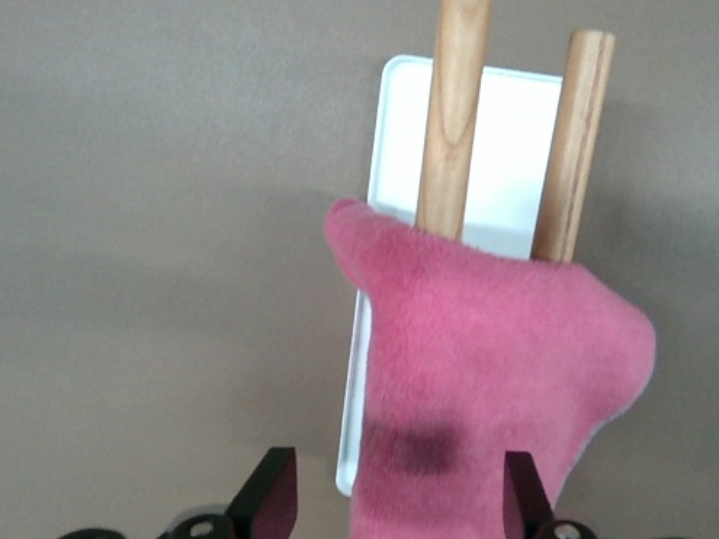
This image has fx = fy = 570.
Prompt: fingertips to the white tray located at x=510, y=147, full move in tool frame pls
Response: 50 millimetres right / 120 millimetres up / 138 millimetres forward

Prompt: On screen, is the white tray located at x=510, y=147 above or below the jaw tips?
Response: above

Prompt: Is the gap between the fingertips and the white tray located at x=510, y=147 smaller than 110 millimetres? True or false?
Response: false

